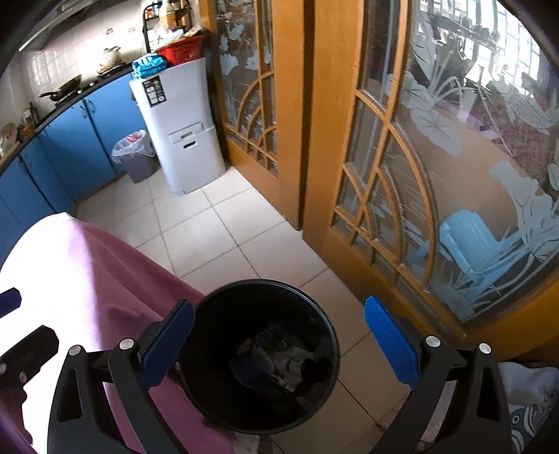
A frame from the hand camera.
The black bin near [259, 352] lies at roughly 40.2cm from the camera.
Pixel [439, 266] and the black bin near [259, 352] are 43.4cm apart.
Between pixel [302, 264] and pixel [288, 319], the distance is 42.1cm.
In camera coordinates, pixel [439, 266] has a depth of 37.5cm.
